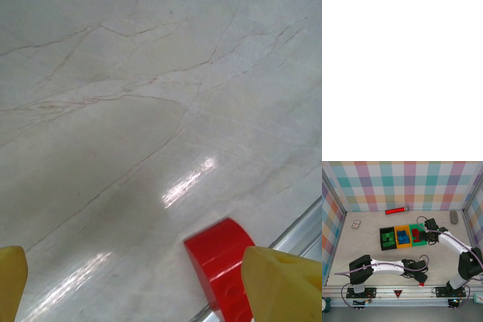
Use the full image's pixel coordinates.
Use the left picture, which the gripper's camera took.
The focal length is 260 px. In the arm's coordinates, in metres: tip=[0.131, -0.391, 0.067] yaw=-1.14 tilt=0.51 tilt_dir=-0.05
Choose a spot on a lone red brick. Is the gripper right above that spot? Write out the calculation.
Lone red brick: pixel (220, 265)
Going straight down, the gripper lands at: (111, 228)
Offset right in the image ≈ 0.052 m
Offset up in the image ≈ -0.018 m
Image right, in the arm's axes = (cos(yaw), sin(yaw)) = (cos(-1.14), sin(-1.14)) = (0.418, -0.909)
Image up, in the arm's axes = (-sin(yaw), cos(yaw)) = (0.909, 0.418)
Move = offset right × image right + offset up × image up = 0.052 × (0.418, -0.909) + (-0.018) × (0.909, 0.418) = (0.005, -0.055) m
Target = tip + move = (0.131, -0.391) + (0.005, -0.055) = (0.136, -0.446) m
Length of the move = √(0.005² + (-0.055)²) = 0.055 m
Lined up (within 0.02 m)? 0.055 ≥ 0.02, so no
